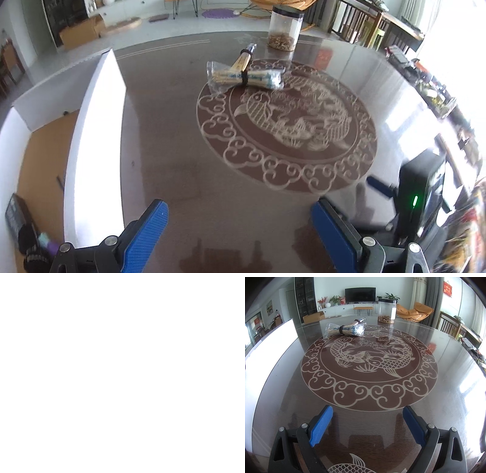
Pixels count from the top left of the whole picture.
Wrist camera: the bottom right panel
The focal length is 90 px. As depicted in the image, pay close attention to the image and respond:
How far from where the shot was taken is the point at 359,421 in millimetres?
116

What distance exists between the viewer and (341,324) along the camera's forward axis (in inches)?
13.96

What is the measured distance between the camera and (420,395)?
0.462 ft

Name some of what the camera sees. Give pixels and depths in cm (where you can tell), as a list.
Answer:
- dark lid (387, 300)
- dark band (341, 330)
- metal-tipped cylinder (360, 320): 32.5 cm

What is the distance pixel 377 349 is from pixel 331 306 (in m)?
3.016

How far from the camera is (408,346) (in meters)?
0.239

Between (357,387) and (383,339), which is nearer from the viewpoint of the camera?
(357,387)

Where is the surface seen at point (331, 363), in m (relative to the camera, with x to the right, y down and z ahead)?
(-0.077, -0.036, 0.186)

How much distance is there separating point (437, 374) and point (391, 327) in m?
0.264

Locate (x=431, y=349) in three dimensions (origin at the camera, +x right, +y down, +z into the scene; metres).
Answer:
(0.217, -0.106, 0.244)

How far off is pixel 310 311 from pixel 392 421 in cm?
360.7

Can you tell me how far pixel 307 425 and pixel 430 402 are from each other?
0.179 metres

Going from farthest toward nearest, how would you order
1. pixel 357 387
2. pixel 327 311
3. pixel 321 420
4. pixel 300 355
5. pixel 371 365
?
pixel 327 311, pixel 300 355, pixel 371 365, pixel 357 387, pixel 321 420

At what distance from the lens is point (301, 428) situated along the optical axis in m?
0.060

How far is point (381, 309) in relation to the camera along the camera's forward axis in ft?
1.087

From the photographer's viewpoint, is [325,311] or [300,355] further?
[325,311]

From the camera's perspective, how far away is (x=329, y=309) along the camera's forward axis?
6.661 feet

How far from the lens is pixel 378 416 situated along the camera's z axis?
0.396 feet
